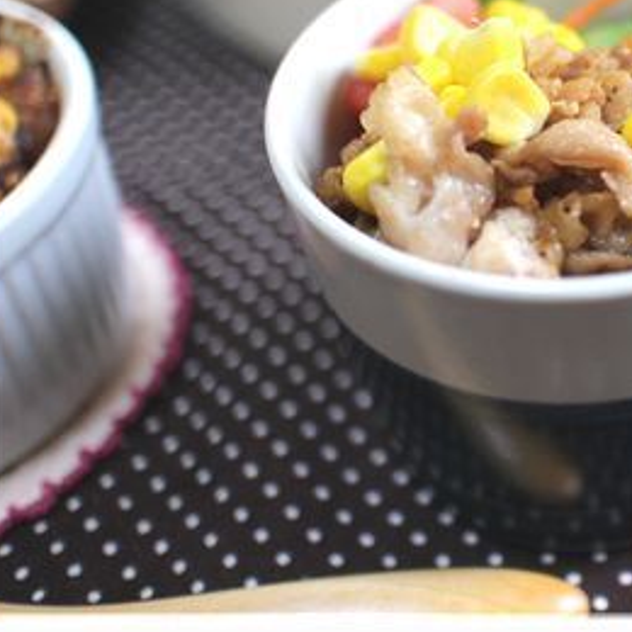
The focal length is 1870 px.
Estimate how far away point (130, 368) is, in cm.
34.0
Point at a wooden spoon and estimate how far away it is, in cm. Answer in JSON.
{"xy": [373, 594], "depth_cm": 28.3}
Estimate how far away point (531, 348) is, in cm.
26.4
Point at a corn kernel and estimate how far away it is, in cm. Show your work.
Location: (509, 103)
Edges: (487, 66), (528, 137)
Span in pixels = sqrt((528 - 487)^2 + (137 - 66)^2) = 82 px
Actual span ≈ 1.2 cm
Distance = focal length * actual span / span in pixels = 1870 * 1.2 / 82 = 27.4 cm
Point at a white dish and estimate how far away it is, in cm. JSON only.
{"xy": [562, 312], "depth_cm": 25.7}
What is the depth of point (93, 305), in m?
0.323
